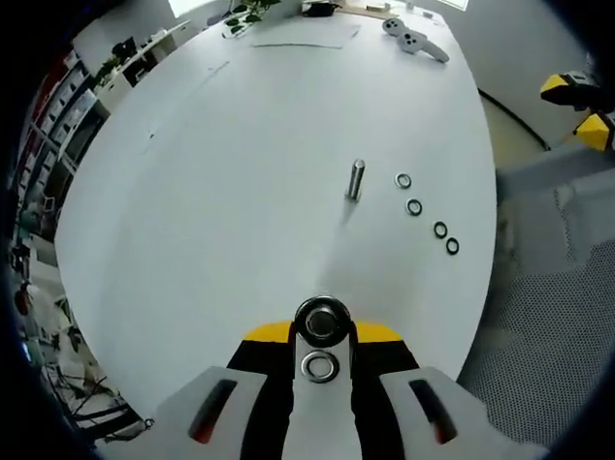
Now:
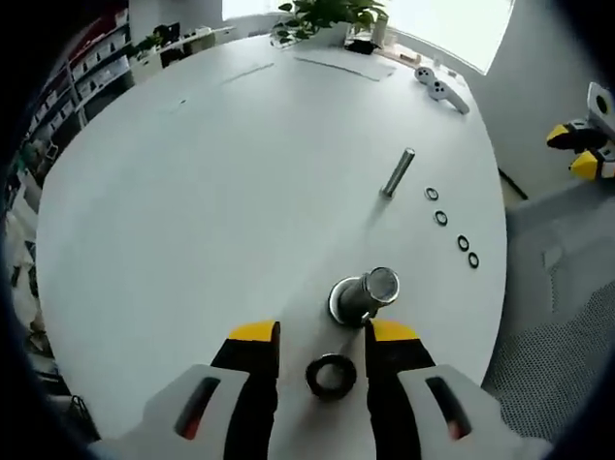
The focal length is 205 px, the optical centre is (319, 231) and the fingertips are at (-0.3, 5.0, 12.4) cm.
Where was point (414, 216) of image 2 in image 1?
[384, 211]
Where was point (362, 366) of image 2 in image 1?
[347, 367]
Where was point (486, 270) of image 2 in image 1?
[467, 255]
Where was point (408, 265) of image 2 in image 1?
[383, 263]
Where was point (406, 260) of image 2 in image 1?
[380, 258]
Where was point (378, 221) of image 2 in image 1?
[348, 224]
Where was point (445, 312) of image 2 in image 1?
[421, 304]
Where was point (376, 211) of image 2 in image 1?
[345, 215]
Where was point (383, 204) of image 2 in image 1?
[350, 207]
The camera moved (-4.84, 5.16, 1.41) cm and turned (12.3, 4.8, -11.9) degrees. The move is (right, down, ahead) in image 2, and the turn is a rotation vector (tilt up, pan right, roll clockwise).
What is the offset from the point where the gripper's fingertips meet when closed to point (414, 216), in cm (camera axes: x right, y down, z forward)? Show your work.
Match in image 1: (384, 211)
Lens distortion: small
Without the rotation = (384, 211) rotated by (-12.3, -4.8, 11.9) degrees = (364, 267)
Disparity in y = 267 - 216 = 51 px
Pixels from centre = 267 - 231 = 36 px
Depth = (focal length * move down - pixels from centre * move ahead) / disparity = (205 * 5.16 - 36 * 1.41) / 51 = (1057.8 - 50.76) / 51 = 1007.04 / 51 = 19.7 cm
Right of the camera: about 9.9 cm
Down from the camera: about -1.5 cm
From the fingertips = (right, down, depth) - fingertips = (9.9, -1.5, 19.7) - (-0.3, 5.0, 12.4) = (10.2, -6.5, 7.3) cm
Would the fingertips close on that exact spot? no
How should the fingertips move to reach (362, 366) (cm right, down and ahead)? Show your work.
Match in image 1: (347, 367)
Lens distortion: too large to triangulate
Estimated depth: about 12.4 cm
Right of the camera: about 3.2 cm
Down from the camera: about 9.9 cm
From the fingertips = (right, down, depth) - fingertips = (3.2, 9.9, 12.4) - (-0.3, 5.0, 12.4) = (3.5, 4.9, 0.0) cm
Would the fingertips close on that exact spot? no
